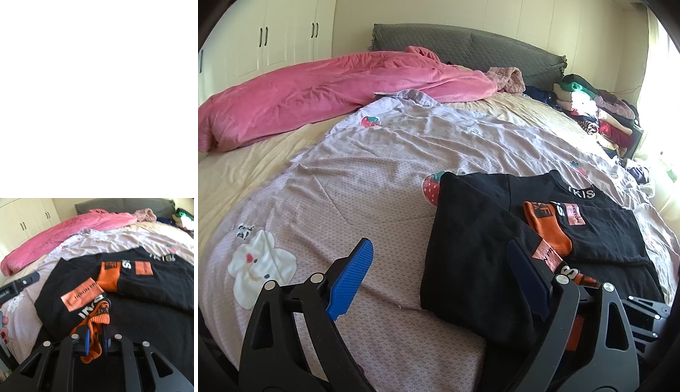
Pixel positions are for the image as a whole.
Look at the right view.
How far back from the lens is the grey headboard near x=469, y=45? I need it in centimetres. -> Approx. 146.5 centimetres
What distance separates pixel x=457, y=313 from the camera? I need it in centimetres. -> Approx. 12.3 centimetres
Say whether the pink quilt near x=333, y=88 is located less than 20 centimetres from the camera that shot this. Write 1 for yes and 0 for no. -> 0
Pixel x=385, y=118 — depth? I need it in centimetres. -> Approx. 48.2 centimetres
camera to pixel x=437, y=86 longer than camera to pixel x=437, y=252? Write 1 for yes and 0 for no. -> 1
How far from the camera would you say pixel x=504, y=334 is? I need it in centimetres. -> Approx. 10.7 centimetres
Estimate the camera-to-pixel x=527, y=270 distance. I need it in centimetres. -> Approx. 8.1 centimetres
